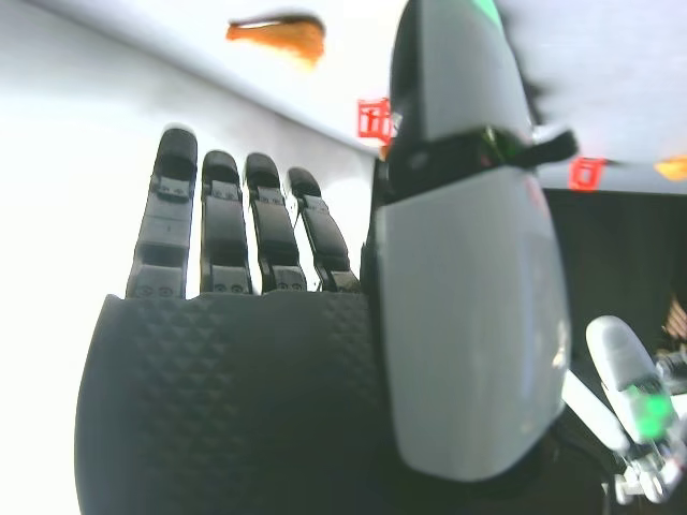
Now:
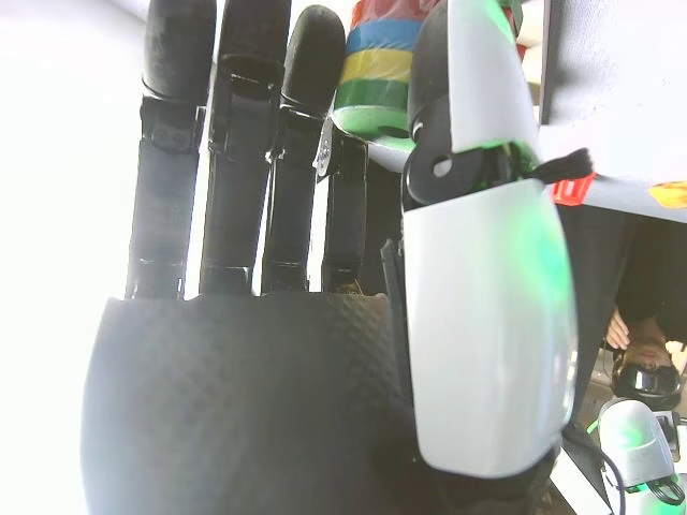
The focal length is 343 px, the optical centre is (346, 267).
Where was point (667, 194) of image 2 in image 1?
[670, 168]
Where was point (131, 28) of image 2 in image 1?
[233, 96]
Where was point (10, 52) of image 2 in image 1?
[167, 120]
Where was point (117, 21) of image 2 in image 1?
[225, 93]
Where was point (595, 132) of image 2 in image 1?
[583, 127]
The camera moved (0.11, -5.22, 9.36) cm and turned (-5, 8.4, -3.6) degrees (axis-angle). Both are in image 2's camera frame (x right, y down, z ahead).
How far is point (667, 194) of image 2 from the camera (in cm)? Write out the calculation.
Match in image 1: (670, 168)
Lens distortion: too large to triangulate
Depth ≈ 36.3 cm
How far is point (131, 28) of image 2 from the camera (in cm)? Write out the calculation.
Match in image 1: (233, 96)
Lens distortion: too large to triangulate
Depth ≈ 28.0 cm
